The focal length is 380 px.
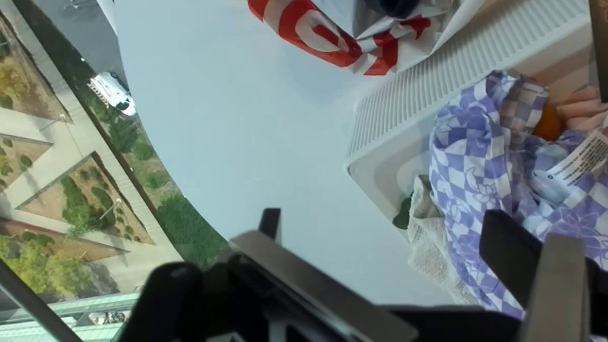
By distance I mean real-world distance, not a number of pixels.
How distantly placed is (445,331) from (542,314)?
0.021 m

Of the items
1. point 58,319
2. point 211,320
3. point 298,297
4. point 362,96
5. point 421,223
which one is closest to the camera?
point 298,297

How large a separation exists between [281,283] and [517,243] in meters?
0.091

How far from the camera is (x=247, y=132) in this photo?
2.186 ft

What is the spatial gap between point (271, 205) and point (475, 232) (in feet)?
1.614

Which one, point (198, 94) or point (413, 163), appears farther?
point (198, 94)

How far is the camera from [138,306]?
0.091m

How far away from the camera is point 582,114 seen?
34.5cm

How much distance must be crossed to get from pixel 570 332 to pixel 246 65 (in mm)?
568

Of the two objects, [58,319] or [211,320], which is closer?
[211,320]

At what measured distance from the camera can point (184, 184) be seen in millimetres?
799

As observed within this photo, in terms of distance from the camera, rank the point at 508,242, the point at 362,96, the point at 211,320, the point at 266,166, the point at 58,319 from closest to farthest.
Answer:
the point at 211,320 → the point at 508,242 → the point at 362,96 → the point at 266,166 → the point at 58,319

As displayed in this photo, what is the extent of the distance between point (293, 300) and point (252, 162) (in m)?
0.626

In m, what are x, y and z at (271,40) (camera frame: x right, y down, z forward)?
(-0.048, -0.190, 0.551)

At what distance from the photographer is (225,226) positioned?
84.6cm

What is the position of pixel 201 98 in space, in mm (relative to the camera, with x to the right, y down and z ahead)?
(-176, -124, 652)

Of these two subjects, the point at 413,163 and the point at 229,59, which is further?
the point at 229,59

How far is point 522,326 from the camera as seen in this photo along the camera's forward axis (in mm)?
81

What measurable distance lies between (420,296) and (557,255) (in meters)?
0.738

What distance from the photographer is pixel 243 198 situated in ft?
2.533

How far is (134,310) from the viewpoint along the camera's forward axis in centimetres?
9.0

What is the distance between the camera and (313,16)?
1.670 feet

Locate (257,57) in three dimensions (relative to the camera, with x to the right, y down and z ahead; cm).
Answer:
(-7.0, -17.2, 57.4)
